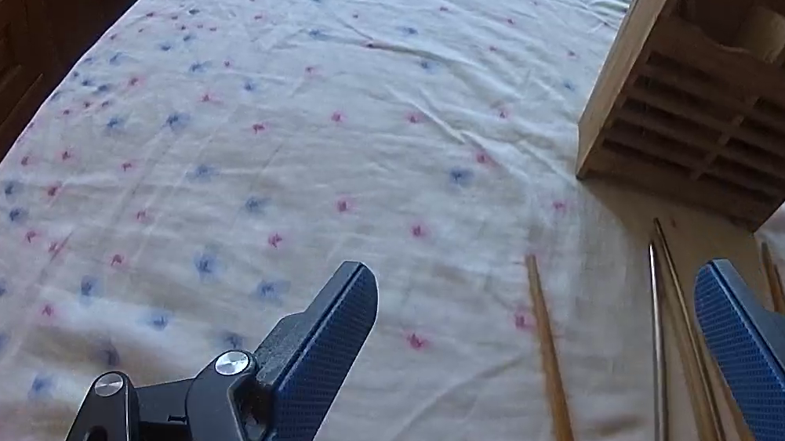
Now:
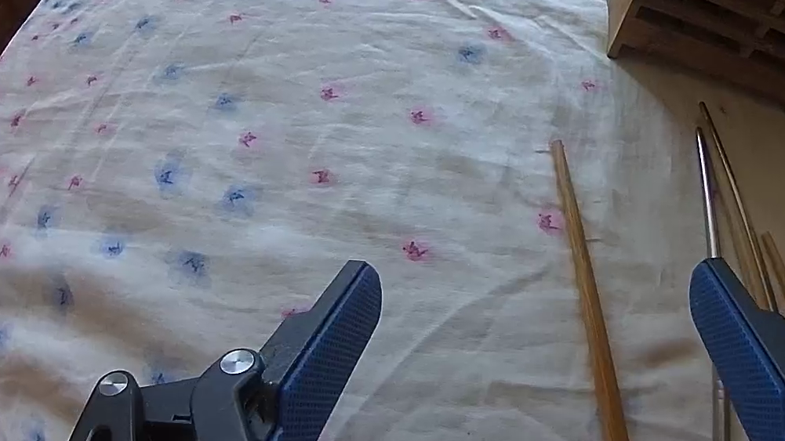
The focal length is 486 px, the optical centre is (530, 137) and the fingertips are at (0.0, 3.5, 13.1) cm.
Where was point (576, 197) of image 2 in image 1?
[545, 301]
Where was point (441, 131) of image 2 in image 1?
[436, 243]
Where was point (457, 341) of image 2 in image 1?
[449, 412]
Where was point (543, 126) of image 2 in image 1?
[520, 241]
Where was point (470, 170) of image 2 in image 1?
[459, 277]
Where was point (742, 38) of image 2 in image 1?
[692, 164]
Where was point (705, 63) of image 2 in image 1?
[660, 184]
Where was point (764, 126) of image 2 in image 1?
[710, 236]
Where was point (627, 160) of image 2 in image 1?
[589, 270]
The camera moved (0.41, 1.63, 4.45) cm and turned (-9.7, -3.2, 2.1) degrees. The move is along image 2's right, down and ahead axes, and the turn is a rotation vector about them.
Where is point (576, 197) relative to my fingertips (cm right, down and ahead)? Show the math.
Match in image 1: (545, 301)
Lens distortion: too large to triangulate
Depth ≈ 18.7 cm
Right of the camera = (x − centre x) × depth / focal length = (576 − 530) × 18.7 / 486 = 1.8 cm
Down from the camera = (y − centre y) × depth / focal length = (197 − 137) × 18.7 / 486 = 2.3 cm
From the fingertips = (right, down, depth) − fingertips = (1.8, 2.3, 18.7) − (0.0, 3.5, 13.1) = (1.8, -1.2, 5.6) cm
Between the fingers? no
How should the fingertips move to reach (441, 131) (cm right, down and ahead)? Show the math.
Match in image 1: (436, 243)
Lens distortion: too large to triangulate
Depth ≈ 18.9 cm
Right of the camera = (x − centre x) × depth / focal length = (441 − 530) × 18.9 / 486 = -3.5 cm
Down from the camera = (y − centre y) × depth / focal length = (131 − 137) × 18.9 / 486 = -0.2 cm
From the fingertips = (right, down, depth) − fingertips = (-3.5, -0.2, 18.9) − (0.0, 3.5, 13.1) = (-3.5, -3.7, 5.8) cm
Between the fingers? no
